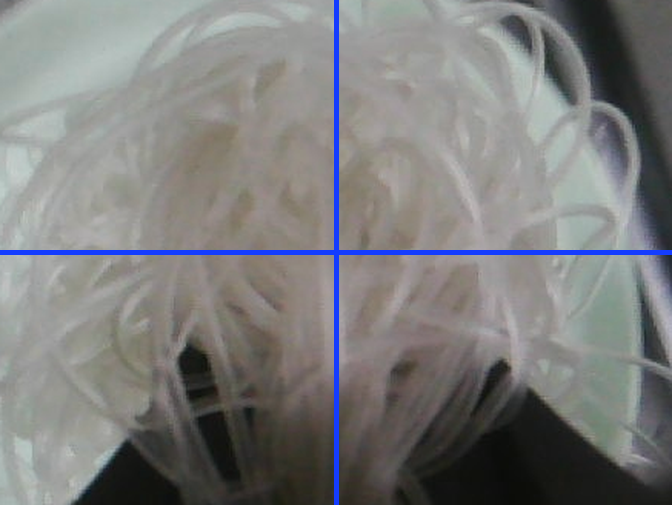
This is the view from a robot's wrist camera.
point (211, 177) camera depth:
12cm
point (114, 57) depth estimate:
19cm
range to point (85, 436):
17cm
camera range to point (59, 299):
16cm
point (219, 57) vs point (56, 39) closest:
Point (219, 57)
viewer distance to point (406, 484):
9cm
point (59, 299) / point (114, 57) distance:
6cm
